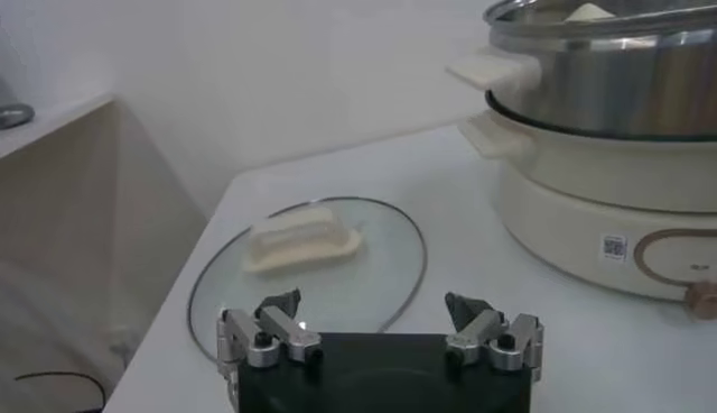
- Check which of the surface at <708, 168> and the lid at <307, 260> is farther from the camera.
- The lid at <307, 260>.
- Is the surface at <348, 122> more distant from the camera than 130 cm? Answer yes or no.
- No.
- Please give distance of the surface at <253, 29> from the lid at <307, 260>.
- 40.6 cm.
- Which is closer: the surface at <379, 138>, the surface at <595, 265>?
- The surface at <595, 265>.
- The surface at <96, 237> is how far from the camera?
- 80.3 cm.
- Need depth of the surface at <48, 260> from the camera.
- 83.3 cm.
- What's the as-the-crow-flies distance from the surface at <708, 168> to the surface at <595, 265>?
- 10.8 cm.
- What distance separates the surface at <253, 29> from the camera?
- 60.1 cm.
